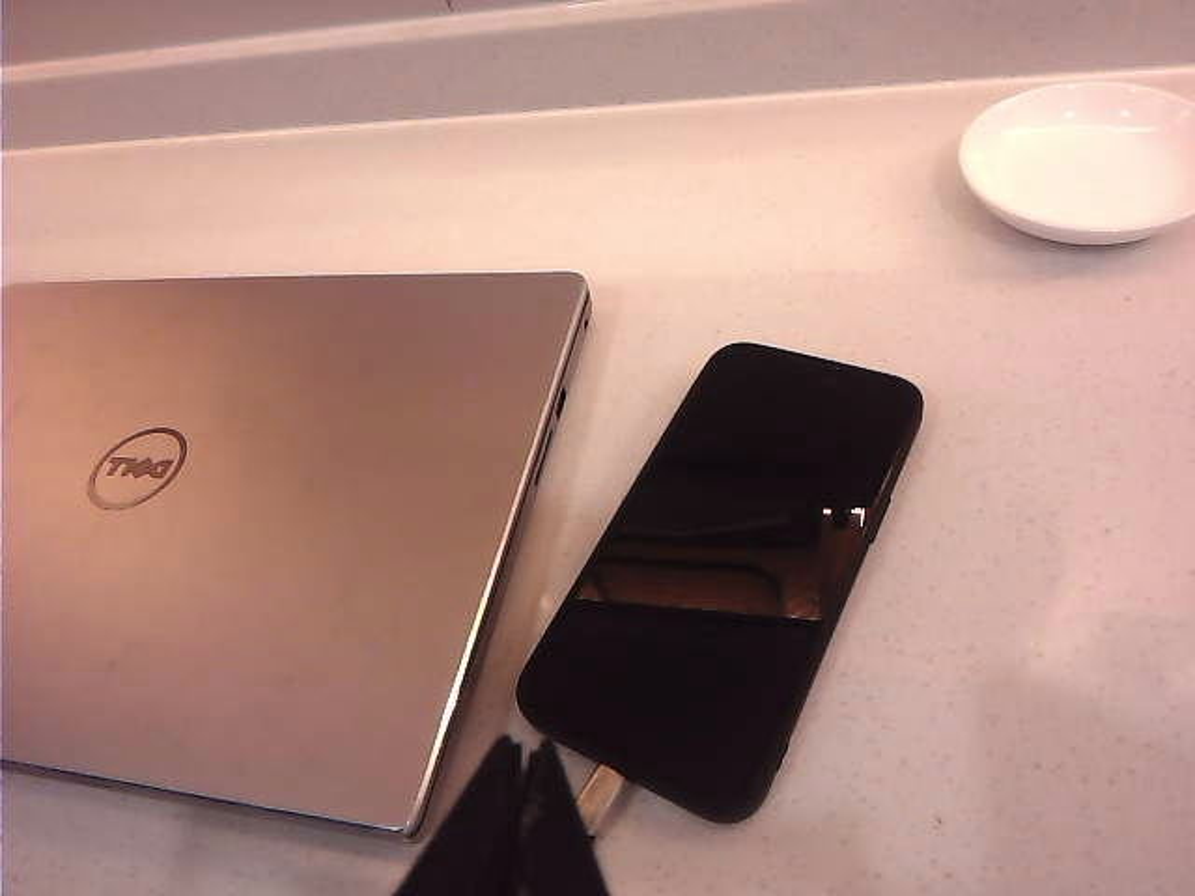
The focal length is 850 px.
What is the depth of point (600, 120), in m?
0.473
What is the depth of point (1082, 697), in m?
0.235
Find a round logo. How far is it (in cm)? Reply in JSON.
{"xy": [142, 465], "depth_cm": 33.5}
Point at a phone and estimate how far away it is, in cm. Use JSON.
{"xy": [669, 671], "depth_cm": 25.0}
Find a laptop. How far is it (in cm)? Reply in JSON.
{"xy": [271, 476], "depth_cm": 31.8}
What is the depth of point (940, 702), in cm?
24.1
